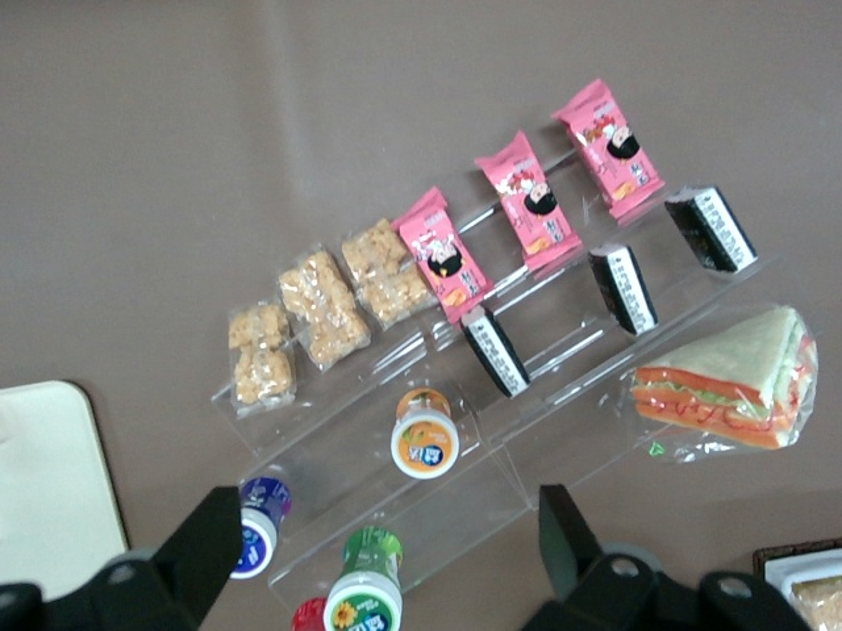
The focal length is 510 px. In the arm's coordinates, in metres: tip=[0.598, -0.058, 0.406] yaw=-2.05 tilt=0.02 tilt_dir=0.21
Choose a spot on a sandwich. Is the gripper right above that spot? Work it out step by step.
Sandwich: at (738, 384)
Where the gripper would land: (424, 322)
Gap right in the picture ≈ 0.212 m
Gap up in the picture ≈ -0.015 m
Picture right, in the arm's axes = (cos(yaw), sin(yaw)) = (cos(-2.05), sin(-2.05)) = (-0.461, -0.887)
Picture up, in the arm's axes = (-sin(yaw), cos(yaw)) = (0.887, -0.461)
Move = gap right × picture right + gap up × picture up = 0.212 × (-0.461, -0.887) + (-0.015) × (0.887, -0.461) = (-0.111, -0.181) m
Target = tip + move = (0.598, -0.058) + (-0.111, -0.181) = (0.487, -0.239) m
Length of the move = √((-0.111)² + (-0.181)²) = 0.212 m
Lined up (within 0.02 m)? 0.212 ≥ 0.02, so no
